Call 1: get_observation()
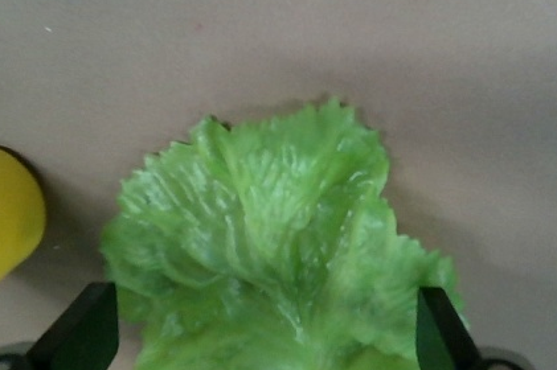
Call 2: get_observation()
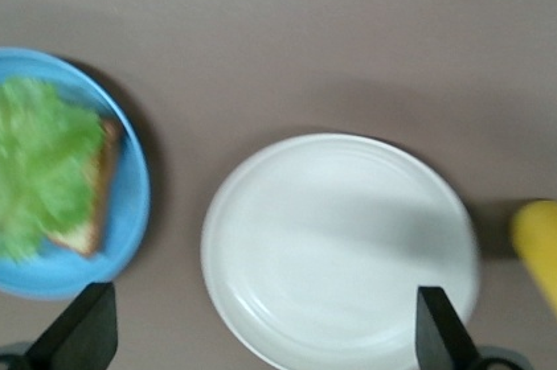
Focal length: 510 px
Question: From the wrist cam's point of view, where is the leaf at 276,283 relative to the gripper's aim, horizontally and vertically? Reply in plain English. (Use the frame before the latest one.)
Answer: 0.2 cm to the right and 0.2 cm up in the end effector's frame.

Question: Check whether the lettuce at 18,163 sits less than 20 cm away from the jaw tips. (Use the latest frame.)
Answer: nope

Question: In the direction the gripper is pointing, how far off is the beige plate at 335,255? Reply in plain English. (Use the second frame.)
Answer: 22.2 cm more.

